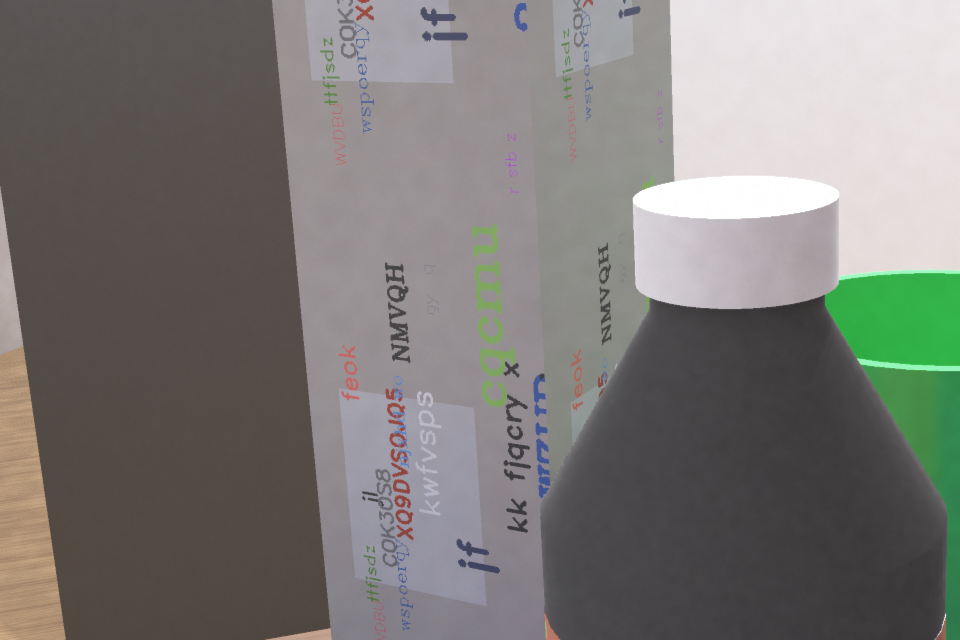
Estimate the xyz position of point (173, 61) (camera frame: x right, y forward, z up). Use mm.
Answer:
(-359, 1852, 303)

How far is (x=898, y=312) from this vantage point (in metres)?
0.372

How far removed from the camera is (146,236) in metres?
1.896

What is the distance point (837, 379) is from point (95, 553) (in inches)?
72.92

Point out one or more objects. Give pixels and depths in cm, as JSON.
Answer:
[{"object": "bottle", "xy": [741, 447], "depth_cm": 22.1}]

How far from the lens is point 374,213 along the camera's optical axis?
0.350 m

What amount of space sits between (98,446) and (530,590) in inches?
65.48

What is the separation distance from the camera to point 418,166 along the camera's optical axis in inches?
13.41

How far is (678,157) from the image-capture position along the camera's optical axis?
301.2cm

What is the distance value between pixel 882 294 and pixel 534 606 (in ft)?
0.358

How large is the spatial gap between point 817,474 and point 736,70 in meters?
2.762

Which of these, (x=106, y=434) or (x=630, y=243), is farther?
(x=106, y=434)

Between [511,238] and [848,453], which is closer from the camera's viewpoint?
[848,453]

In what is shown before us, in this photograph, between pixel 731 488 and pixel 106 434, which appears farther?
pixel 106 434

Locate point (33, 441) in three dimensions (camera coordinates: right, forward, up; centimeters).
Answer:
(-82.1, 290.6, -22.3)

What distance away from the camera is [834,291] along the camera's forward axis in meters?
0.367

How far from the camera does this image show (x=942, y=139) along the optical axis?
2.756 meters

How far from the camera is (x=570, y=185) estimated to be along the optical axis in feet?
1.116
